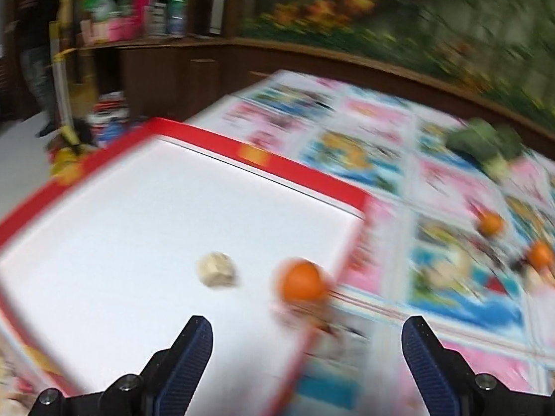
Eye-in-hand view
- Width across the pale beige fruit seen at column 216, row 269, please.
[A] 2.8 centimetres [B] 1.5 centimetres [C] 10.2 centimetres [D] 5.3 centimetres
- A
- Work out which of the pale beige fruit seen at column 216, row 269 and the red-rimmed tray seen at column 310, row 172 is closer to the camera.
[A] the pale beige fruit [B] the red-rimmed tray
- A
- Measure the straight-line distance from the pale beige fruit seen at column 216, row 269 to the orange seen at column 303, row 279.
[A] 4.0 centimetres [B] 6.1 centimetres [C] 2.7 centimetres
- B
